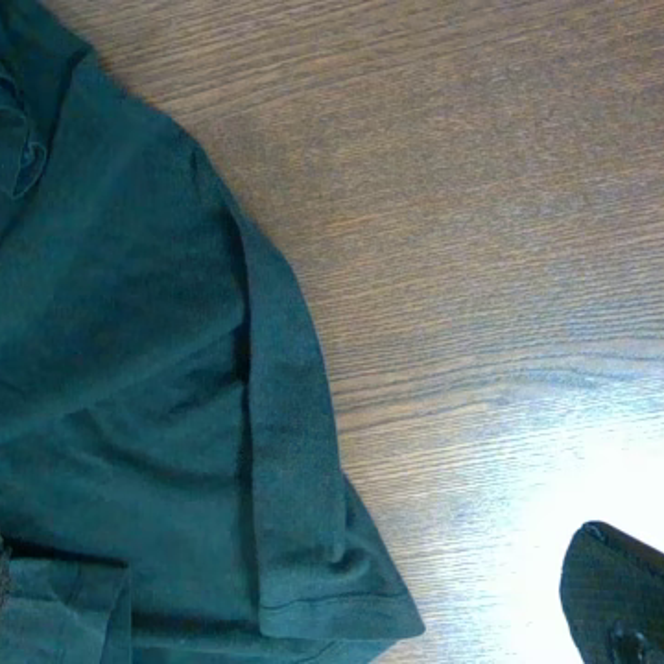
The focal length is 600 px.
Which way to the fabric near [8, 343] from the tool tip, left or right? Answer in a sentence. For the fabric near [8, 343], it's left.
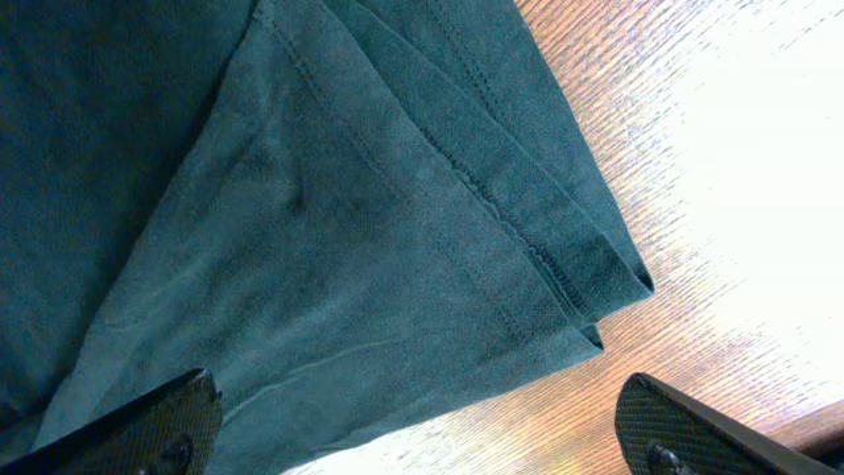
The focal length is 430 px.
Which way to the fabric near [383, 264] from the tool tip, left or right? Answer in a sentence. For the fabric near [383, 264], it's left.
